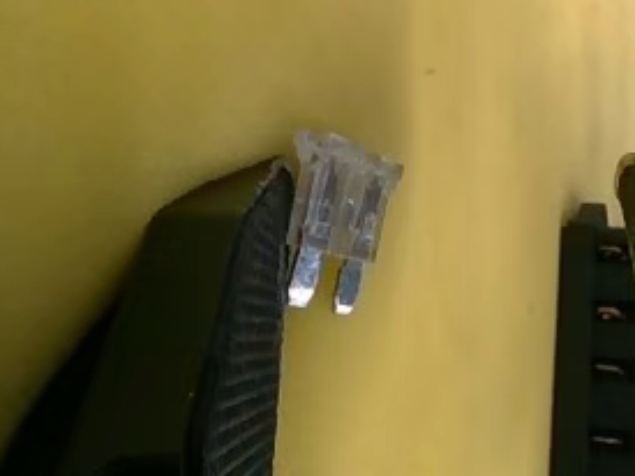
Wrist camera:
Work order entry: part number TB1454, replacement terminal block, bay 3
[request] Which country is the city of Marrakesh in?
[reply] Marrakesh is in Morocco.
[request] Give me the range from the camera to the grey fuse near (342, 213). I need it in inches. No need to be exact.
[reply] 4
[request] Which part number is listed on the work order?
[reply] The part number listed is TB1454.
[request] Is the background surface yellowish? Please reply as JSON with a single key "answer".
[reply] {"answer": "yes"}
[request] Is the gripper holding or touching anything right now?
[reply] Its ribbed finger appears to be right up against a clear two-pronged fuse, but no firm grip on it is visible.
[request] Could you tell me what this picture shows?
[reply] A small clear blade fuse with two metal prongs sits beside a black ribbed gripper finger over a yellowish surface, with a black slotted part at the right edge.
